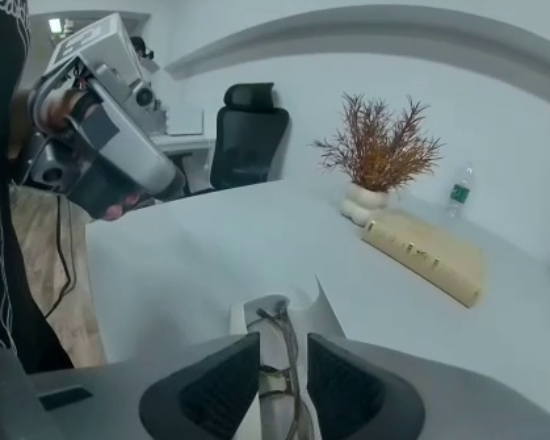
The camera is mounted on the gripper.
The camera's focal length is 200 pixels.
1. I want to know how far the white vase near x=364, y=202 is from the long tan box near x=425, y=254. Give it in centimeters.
16.3 cm.
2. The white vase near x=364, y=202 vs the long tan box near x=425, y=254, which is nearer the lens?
The long tan box.
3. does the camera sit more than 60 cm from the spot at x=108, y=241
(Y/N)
N.
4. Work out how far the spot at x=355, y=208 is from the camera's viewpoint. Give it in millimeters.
413 mm.
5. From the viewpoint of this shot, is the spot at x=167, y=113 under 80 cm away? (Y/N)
N.
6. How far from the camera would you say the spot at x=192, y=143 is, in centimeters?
142.9 cm.
